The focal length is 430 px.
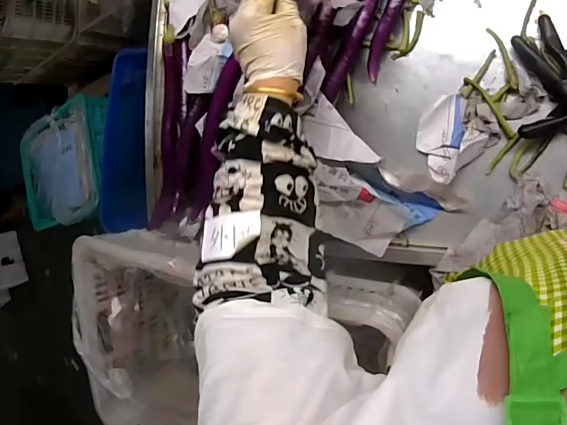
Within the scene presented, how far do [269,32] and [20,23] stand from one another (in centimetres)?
127.5

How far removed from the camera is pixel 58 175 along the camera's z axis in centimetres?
154.0

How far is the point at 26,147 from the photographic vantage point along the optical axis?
5.452 feet

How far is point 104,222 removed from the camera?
1412mm

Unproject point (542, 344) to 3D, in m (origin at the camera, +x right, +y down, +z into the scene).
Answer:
(0.132, 0.071, 0.188)

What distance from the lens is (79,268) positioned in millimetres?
719

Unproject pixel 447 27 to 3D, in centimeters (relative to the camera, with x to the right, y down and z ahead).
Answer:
(19.3, -22.6, 46.0)

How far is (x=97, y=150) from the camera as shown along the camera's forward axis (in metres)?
1.378

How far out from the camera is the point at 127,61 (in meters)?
1.375

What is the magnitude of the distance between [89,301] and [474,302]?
2.300 feet

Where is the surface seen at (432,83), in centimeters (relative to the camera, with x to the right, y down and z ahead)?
(17.6, -15.5, 47.9)

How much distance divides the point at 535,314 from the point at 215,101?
1.595 ft

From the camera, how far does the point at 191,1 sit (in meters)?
0.597

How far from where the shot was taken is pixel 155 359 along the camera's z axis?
0.856 meters

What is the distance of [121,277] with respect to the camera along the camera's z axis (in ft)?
2.596
